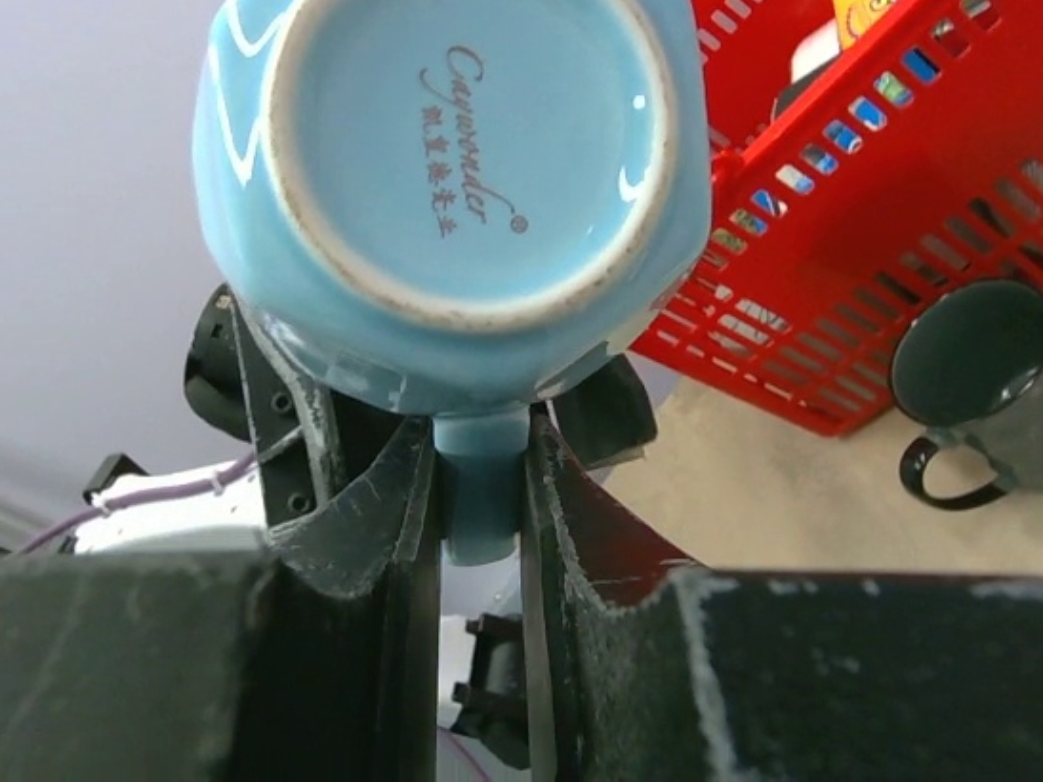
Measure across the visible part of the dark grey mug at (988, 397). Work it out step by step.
True span ≈ 12.0 cm
Edge pixels: (988, 281), (988, 502)
Span in pixels = 502 − 281 = 221 px
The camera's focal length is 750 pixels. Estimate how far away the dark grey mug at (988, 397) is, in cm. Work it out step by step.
Distance from the camera = focal length × true span ÷ span in pixels = 750 × 12.0 ÷ 221 = 40.7 cm
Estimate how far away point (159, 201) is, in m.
0.685
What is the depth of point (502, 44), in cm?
8.2
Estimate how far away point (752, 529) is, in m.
0.581
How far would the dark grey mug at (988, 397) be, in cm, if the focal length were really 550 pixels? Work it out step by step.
Distance from the camera = focal length × true span ÷ span in pixels = 550 × 12.0 ÷ 221 = 29.9 cm
